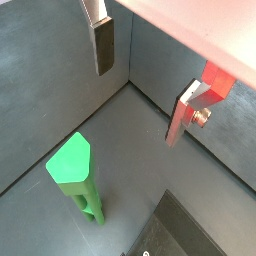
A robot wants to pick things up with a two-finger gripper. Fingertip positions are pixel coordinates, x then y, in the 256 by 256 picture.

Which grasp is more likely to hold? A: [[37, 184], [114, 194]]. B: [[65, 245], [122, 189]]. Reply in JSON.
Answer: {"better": "A", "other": "slips"}

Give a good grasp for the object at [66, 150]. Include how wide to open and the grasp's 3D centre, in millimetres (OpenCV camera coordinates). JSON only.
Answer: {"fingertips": [[51, 203], [105, 159]], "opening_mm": 65, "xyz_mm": [-49, 41, 169]}

